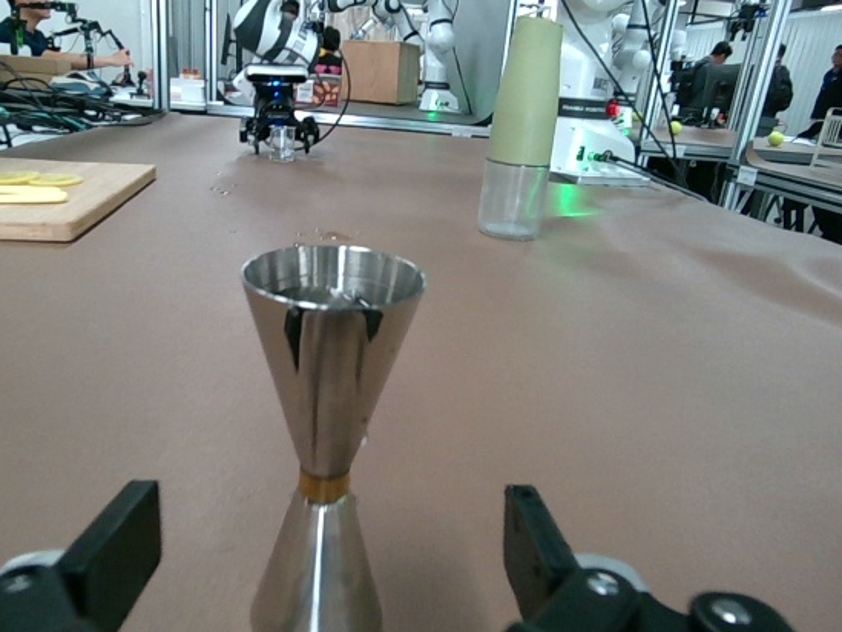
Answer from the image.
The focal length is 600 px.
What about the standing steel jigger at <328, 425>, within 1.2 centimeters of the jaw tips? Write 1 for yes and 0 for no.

0

